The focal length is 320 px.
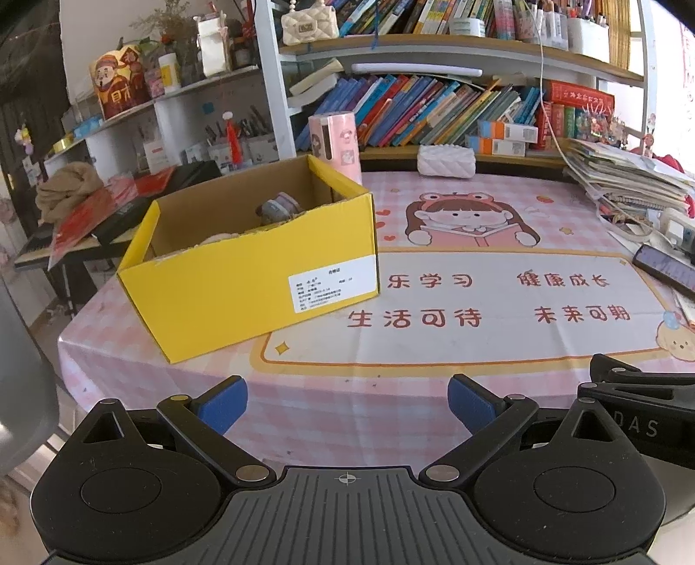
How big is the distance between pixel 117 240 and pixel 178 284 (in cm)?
51.7

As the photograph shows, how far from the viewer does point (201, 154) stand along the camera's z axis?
2.960 feet

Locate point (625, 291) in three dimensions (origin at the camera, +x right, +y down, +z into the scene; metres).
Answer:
(0.354, -0.010, 0.305)

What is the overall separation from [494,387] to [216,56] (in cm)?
79.9

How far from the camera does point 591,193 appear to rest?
485 millimetres

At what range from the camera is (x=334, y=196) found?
0.372 m

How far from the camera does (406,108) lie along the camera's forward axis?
67.6 cm

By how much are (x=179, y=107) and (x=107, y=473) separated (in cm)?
110.9

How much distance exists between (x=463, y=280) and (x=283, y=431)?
259 millimetres

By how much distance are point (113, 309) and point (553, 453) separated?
518mm

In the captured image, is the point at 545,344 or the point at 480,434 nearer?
the point at 480,434

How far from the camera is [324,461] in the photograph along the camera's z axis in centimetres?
35.2

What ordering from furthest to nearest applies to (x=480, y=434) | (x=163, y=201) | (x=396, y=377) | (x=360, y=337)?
(x=163, y=201), (x=360, y=337), (x=396, y=377), (x=480, y=434)

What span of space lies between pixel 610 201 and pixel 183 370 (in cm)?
73.9

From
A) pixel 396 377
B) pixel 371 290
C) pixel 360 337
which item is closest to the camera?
pixel 396 377

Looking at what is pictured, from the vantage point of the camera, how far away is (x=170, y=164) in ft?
2.771

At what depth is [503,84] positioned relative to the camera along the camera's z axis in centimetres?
61.8

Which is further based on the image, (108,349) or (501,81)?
(501,81)

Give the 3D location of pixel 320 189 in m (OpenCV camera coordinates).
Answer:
(-0.039, -0.149, 0.417)

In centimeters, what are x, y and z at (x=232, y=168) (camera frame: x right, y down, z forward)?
(-33.6, -37.8, 83.6)

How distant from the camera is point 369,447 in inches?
11.94

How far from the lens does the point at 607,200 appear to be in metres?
0.461

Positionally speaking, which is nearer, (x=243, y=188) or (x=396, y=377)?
(x=396, y=377)
